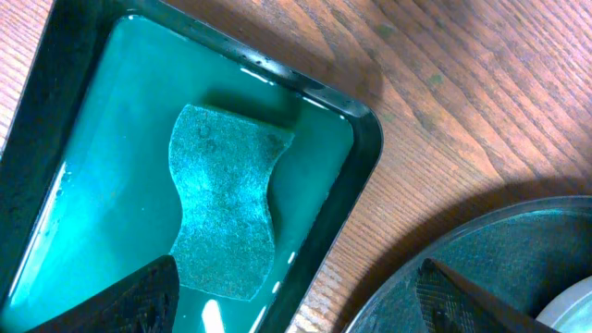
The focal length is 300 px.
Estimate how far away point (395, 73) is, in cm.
20.6
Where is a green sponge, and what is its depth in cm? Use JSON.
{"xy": [227, 148], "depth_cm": 17.7}
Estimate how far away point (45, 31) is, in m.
0.15
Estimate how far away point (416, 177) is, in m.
0.22
